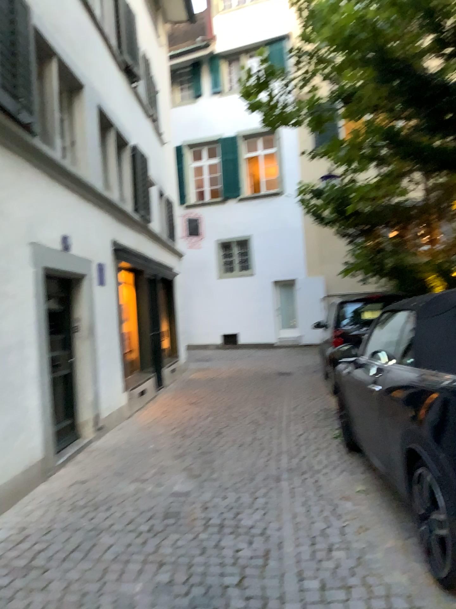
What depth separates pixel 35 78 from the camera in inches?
178

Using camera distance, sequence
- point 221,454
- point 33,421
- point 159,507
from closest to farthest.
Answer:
point 159,507 → point 33,421 → point 221,454

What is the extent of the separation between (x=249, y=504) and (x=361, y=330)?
1.66m

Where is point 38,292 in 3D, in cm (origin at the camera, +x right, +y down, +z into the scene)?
(-169, -5, 452)

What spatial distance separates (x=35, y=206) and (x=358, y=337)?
3081 mm

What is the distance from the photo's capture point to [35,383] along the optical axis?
435cm

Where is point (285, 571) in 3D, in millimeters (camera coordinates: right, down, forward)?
(309, 1450, 2689)

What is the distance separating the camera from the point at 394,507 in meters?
3.37

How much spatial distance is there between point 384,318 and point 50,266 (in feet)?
10.3

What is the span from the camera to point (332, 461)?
4.48 m

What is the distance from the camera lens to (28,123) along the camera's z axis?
13.8 feet

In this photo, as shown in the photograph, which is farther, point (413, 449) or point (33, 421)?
point (33, 421)

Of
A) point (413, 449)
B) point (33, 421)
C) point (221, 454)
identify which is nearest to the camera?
point (413, 449)

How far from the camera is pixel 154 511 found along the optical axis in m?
3.56

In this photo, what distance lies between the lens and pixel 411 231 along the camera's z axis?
3805 mm

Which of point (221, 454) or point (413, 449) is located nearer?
point (413, 449)

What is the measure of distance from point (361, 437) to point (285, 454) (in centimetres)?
99

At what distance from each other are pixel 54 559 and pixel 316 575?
147 cm

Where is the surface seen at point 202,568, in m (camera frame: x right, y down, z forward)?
(-0.14, 1.47, 2.76)

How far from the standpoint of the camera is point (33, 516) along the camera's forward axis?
11.7 ft

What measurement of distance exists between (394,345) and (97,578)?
2.18 m

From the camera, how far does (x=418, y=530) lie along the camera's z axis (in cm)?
267
